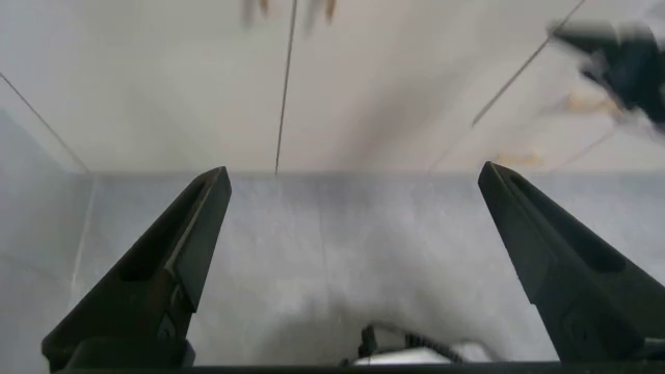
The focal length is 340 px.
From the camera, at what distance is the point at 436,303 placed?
2.784ft

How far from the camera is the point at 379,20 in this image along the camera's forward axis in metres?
0.457

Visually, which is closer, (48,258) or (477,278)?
(48,258)

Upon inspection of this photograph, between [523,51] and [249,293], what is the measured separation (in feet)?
2.374

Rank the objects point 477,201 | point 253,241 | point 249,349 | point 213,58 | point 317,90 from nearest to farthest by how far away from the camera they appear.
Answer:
point 213,58 < point 317,90 < point 249,349 < point 253,241 < point 477,201

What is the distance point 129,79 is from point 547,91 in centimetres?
75.9

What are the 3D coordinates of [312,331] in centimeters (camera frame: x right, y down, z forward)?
(-4.1, 31.3, 76.6)

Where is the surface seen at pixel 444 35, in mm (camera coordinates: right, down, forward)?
(169, -236, 488)

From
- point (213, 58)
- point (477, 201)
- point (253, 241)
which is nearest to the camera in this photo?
point (213, 58)

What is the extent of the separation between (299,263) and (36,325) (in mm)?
519

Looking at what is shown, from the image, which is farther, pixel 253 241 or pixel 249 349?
pixel 253 241

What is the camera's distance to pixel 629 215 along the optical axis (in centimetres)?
117.0

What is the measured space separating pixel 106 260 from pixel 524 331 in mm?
1042

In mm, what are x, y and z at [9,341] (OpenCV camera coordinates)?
(-522, 237, 537)

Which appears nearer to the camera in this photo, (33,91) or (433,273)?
(33,91)

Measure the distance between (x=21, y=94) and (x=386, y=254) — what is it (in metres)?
0.797

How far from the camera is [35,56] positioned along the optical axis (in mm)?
454

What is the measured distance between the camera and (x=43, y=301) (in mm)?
619

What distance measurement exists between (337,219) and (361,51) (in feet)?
1.617

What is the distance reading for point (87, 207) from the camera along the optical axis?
77.5cm

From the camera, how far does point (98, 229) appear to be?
775 mm

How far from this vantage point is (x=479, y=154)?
0.864 meters

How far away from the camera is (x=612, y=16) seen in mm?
499
